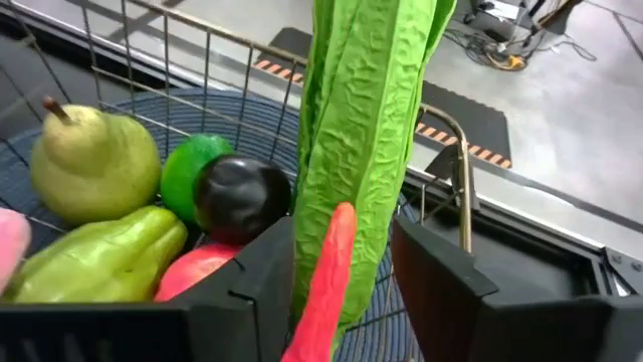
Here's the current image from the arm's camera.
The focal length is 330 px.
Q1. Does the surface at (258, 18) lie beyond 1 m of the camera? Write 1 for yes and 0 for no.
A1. 1

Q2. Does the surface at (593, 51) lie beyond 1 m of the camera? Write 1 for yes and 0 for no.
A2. 1

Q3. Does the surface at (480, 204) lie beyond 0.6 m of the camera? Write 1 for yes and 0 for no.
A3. 0

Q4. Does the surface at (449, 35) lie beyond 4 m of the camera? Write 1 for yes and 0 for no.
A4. 0

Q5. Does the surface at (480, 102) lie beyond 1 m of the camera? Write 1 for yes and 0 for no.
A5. 1

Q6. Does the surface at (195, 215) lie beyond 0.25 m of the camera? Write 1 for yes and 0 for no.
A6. 0

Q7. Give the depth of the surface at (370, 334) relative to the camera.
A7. 0.23 m

